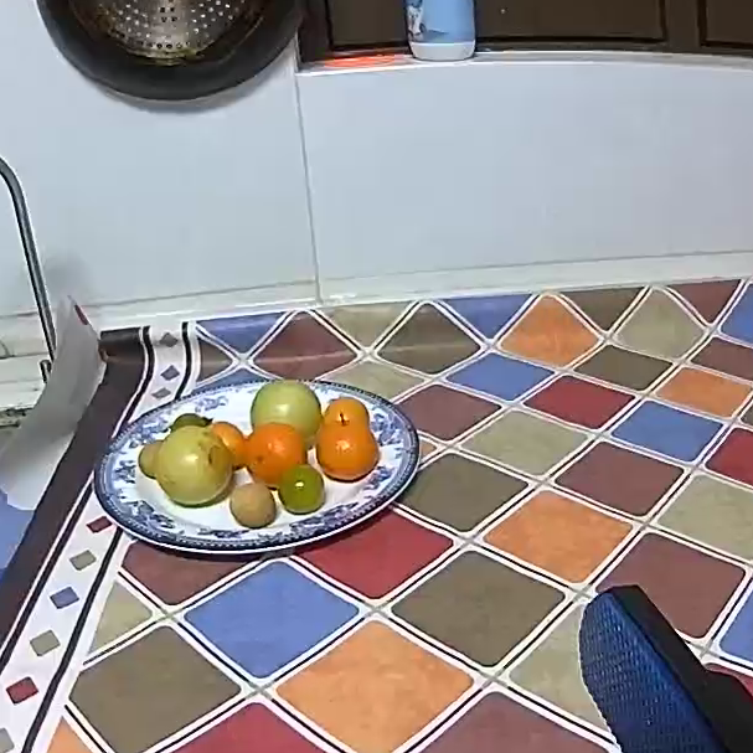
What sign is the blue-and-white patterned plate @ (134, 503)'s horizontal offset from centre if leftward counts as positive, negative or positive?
positive
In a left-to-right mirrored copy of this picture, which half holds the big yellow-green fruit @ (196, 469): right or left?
right
